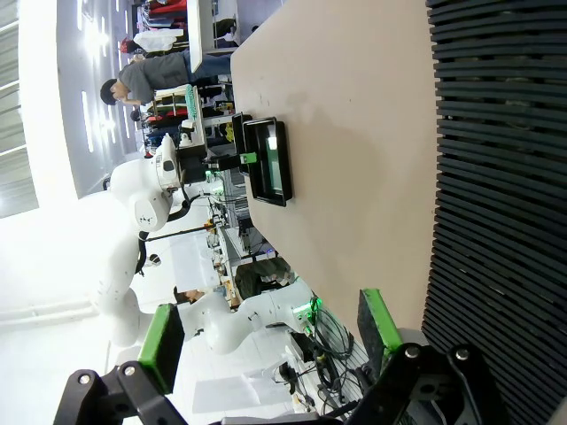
Along the camera's viewing axis, the surface at x=158, y=269 is 3.00 m out.
Measured from the camera, the surface at x=24, y=334 is 3.48 m away.
The distance between the camera and the surface at x=42, y=393 comes out to 2.73 m.
